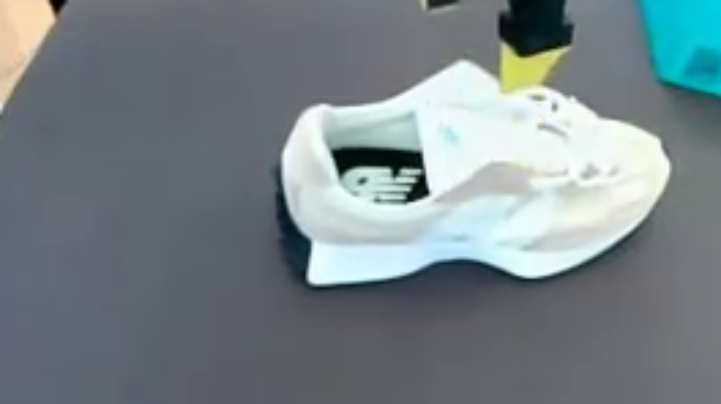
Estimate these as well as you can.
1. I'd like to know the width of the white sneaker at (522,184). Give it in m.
Approx. 0.130 m
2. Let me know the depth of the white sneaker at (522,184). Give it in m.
Approx. 0.334 m
